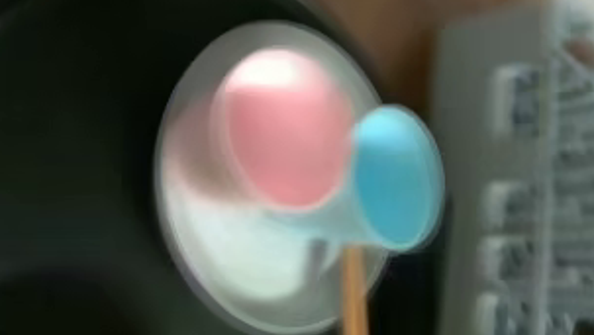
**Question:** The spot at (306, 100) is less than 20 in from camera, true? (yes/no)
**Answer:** Yes

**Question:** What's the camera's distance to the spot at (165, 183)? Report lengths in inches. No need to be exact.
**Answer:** It's about 14 in away.

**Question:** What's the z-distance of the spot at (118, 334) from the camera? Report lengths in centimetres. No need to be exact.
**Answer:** Roughly 34 cm from the viewpoint.

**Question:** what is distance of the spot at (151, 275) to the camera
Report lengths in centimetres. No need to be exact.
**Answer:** 35 cm or so.

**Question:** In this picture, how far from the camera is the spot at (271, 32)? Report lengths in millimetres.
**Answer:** Its depth is about 404 mm.

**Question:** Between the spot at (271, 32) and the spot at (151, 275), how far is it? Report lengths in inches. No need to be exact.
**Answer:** Estimated: 7 in.

